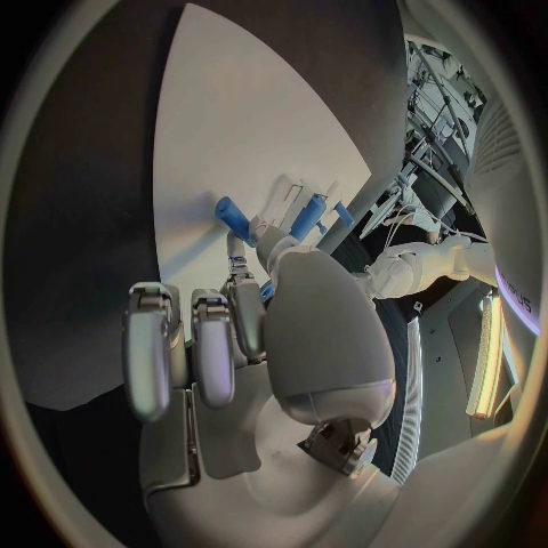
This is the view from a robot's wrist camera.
Can you estimate how far pixel [391, 145] is from pixel [201, 239]?
[A] 83.5 cm
[B] 172.7 cm
[C] 40.3 cm
=> C
depth from camera for pixel [387, 289]
[A] 31.5 cm
[B] 50.0 cm
=> A
Which one is more distant from the lens: pixel [391, 145] or pixel [201, 239]?
[A] pixel [391, 145]
[B] pixel [201, 239]
=> A
What's the range from the camera to pixel [215, 152]?
[A] 8.2 cm
[B] 4.8 cm
=> A
Pixel [394, 169] or pixel [389, 271]: which one is nearer the camera?
[A] pixel [389, 271]
[B] pixel [394, 169]
=> A
